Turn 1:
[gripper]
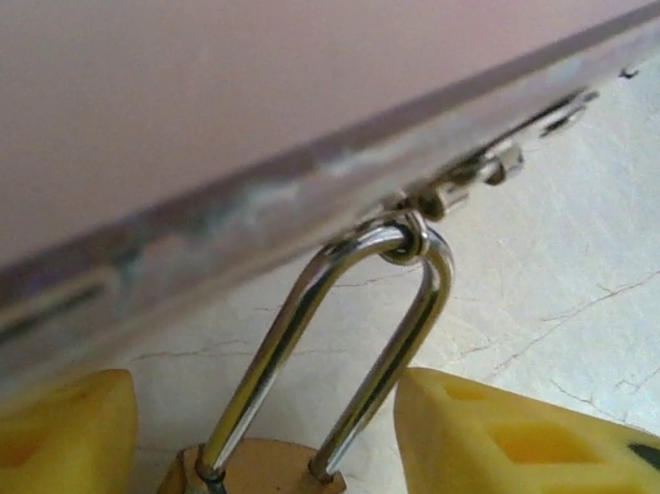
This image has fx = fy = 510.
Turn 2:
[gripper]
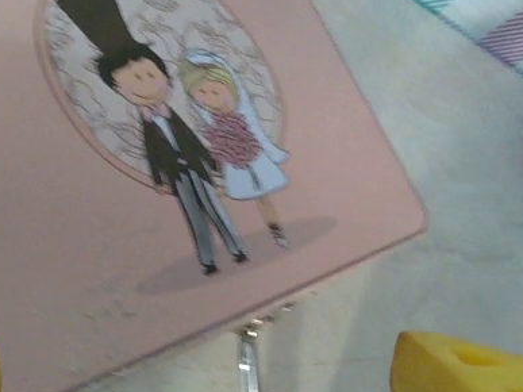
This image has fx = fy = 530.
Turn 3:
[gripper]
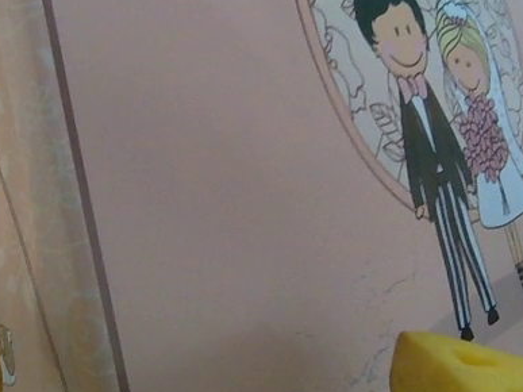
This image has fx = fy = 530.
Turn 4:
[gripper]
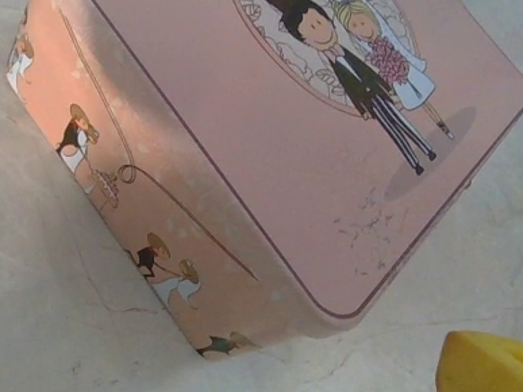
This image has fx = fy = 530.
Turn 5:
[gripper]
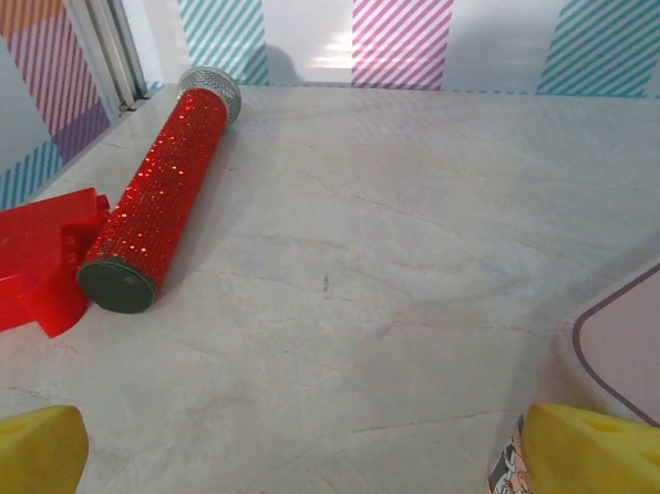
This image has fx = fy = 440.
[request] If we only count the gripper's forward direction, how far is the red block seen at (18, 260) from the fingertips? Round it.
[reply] About 12 centimetres.
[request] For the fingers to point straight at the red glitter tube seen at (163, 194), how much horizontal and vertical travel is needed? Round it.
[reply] Left: 8 centimetres, up: 0 centimetres.
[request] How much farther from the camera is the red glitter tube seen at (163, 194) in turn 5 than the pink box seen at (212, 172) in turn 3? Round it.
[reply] 15 centimetres.
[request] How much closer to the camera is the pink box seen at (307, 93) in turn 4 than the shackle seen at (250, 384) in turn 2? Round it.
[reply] 4 centimetres.
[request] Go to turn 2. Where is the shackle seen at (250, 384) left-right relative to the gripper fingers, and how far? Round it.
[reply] Right: 3 centimetres.
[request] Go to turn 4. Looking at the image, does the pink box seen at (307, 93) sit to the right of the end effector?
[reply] Yes.
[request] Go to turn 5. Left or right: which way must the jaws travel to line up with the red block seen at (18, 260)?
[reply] Left.
